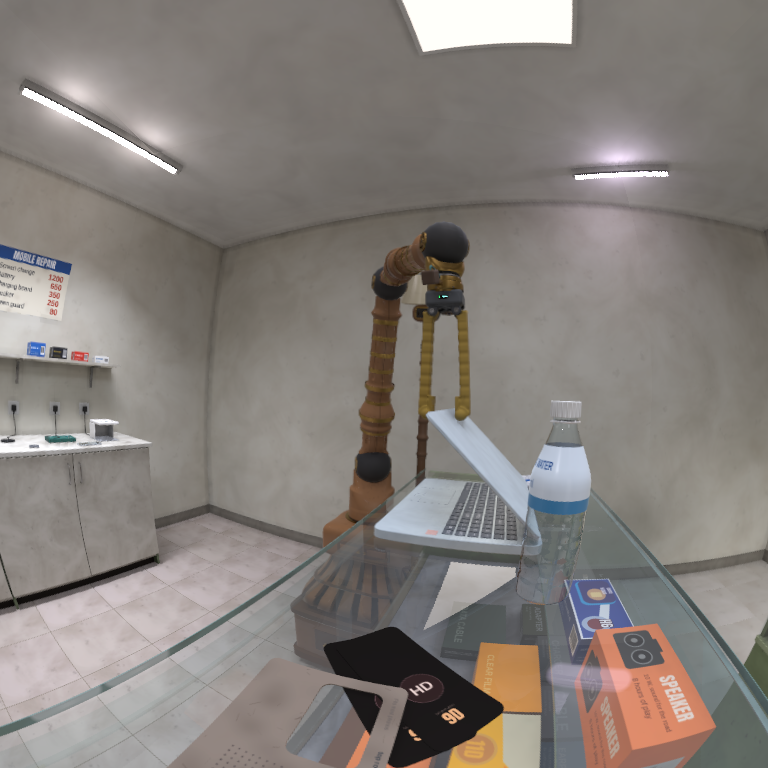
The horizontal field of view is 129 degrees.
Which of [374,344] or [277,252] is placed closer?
[374,344]

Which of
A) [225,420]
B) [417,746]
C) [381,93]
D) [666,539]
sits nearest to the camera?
[417,746]

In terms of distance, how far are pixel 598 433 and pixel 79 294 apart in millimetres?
3561

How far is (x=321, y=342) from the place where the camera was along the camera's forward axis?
8.201ft

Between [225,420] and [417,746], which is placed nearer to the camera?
[417,746]

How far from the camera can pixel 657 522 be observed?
1.62 metres

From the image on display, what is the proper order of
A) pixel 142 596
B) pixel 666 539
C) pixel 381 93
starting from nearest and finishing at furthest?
pixel 381 93
pixel 142 596
pixel 666 539

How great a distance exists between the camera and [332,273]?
2.50 meters

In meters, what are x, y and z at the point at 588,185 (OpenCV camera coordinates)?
(1.319, -1.280, 1.660)

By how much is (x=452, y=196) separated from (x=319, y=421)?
1.88 metres

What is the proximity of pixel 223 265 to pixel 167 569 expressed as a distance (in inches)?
105.77

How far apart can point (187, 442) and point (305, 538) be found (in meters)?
1.34

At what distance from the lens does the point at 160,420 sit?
238.7cm

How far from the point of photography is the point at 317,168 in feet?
5.92

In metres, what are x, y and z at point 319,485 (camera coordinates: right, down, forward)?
(-0.484, 0.762, 2.452)

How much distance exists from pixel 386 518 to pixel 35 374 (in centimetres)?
238.5

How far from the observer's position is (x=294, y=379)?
2566mm

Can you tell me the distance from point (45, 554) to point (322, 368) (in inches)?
88.07

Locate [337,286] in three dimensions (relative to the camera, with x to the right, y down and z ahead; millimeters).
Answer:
(-350, -734, 2479)

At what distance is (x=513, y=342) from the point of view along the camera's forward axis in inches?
80.14

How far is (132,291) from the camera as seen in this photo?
2.06m

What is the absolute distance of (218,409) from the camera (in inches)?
112.06

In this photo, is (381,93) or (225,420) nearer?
(381,93)
